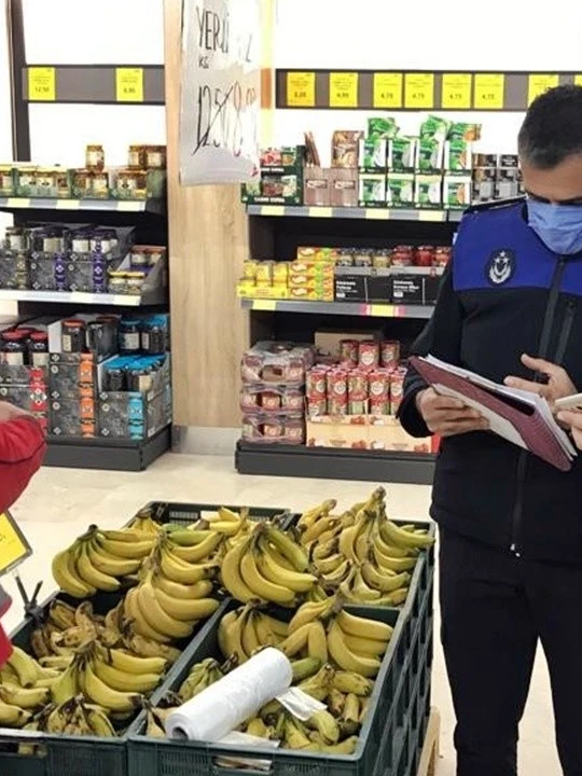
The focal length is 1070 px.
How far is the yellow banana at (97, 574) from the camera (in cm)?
252.9
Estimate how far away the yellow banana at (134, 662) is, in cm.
221.3
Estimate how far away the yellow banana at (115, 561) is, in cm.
258.0
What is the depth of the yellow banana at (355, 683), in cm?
211.7
